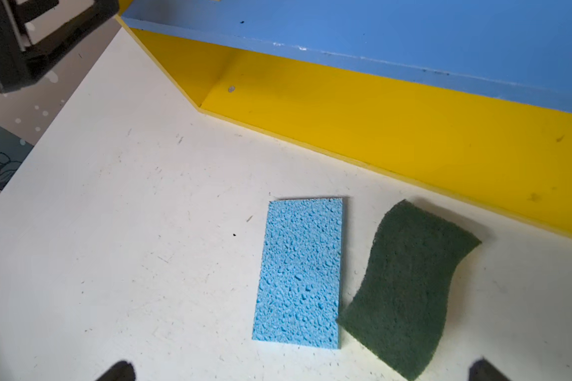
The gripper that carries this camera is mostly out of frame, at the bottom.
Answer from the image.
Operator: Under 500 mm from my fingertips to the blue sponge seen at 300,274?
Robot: Yes.
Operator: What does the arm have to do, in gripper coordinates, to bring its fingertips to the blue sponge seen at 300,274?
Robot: Left 3 mm / down 106 mm / forward 168 mm.
